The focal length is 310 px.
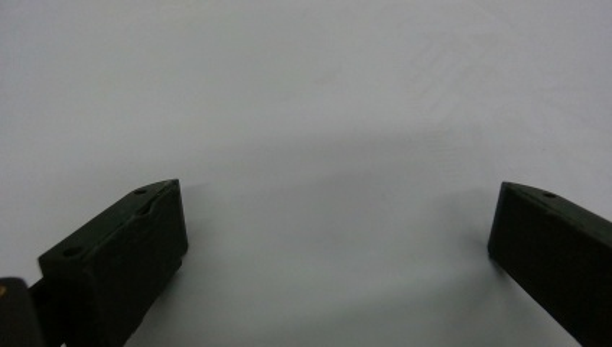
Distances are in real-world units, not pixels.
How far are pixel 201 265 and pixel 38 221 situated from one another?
0.228 feet

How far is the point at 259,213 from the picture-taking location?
131 mm

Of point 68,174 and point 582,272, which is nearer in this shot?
point 582,272

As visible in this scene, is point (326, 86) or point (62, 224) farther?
point (326, 86)

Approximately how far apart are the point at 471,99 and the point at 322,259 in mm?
109

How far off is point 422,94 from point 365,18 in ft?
0.185

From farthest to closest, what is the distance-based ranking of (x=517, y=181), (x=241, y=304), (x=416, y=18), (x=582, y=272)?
(x=416, y=18) > (x=517, y=181) > (x=241, y=304) > (x=582, y=272)

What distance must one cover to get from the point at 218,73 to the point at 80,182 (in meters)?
0.079

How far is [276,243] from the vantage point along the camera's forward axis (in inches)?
4.96

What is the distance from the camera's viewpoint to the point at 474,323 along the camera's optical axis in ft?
0.383

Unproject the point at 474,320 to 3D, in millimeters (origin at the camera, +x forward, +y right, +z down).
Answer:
(117, 64, 56)

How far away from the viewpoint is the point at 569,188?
0.455ft

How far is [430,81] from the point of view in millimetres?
159

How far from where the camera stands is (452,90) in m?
0.157

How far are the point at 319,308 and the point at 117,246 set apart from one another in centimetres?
7.7

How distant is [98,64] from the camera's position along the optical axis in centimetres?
15.6

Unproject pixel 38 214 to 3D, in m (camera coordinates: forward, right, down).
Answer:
(0.127, -0.109, 0.017)

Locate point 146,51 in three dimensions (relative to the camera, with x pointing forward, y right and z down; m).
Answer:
(0.160, -0.081, -0.062)

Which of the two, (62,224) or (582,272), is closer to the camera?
(582,272)

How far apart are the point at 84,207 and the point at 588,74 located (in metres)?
0.253

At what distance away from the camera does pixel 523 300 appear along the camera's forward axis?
11.0cm

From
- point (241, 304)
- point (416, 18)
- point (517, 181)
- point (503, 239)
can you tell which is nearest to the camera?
point (503, 239)

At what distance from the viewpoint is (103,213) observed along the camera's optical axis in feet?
0.241
